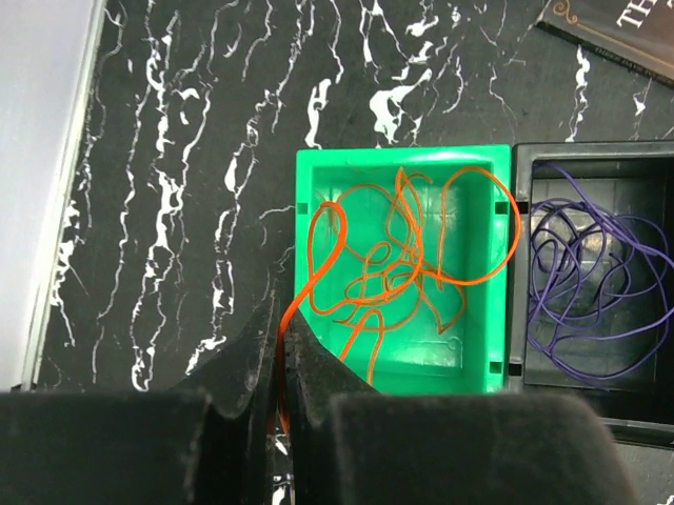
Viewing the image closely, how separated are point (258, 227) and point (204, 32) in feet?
0.55

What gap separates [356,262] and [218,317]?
124 millimetres

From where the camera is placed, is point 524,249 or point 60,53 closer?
point 524,249

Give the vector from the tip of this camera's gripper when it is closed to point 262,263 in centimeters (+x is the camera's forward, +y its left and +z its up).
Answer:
(21.4, 4.1, 1.0)

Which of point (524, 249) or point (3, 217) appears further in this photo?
point (3, 217)

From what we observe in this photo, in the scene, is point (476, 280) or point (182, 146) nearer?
point (476, 280)

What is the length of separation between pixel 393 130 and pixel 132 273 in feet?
0.81

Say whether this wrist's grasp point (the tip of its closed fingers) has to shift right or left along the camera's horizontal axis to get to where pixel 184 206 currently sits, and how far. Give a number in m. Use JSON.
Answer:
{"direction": "left", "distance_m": 0.108}

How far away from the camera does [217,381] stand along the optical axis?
0.08m

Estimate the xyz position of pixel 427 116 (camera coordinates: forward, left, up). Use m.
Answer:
(0.340, -0.064, 0.099)

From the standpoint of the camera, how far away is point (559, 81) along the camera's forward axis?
32.7cm

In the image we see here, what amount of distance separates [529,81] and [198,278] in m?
0.29

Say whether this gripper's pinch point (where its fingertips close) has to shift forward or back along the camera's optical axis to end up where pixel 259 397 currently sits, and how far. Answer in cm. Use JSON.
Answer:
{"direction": "back", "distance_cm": 7.5}

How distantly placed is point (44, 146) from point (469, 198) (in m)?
0.36

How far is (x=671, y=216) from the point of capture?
1.019ft

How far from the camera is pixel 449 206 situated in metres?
0.33

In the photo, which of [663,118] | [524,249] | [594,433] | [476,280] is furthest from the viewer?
[663,118]

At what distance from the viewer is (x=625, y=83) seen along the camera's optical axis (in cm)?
32.2

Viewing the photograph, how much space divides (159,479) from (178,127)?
1.243 feet

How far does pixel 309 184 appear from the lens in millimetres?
273

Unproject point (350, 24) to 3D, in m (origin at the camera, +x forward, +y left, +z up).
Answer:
(0.345, -0.009, 0.171)

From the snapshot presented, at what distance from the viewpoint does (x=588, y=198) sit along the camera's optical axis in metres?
0.32

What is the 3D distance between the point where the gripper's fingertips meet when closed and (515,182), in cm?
16.8

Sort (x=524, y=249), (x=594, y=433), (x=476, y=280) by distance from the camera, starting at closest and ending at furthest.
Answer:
1. (x=594, y=433)
2. (x=524, y=249)
3. (x=476, y=280)

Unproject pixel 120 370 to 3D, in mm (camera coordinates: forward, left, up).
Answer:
(385, 193, -106)

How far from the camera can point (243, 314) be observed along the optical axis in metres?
0.37

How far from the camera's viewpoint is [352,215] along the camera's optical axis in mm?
345
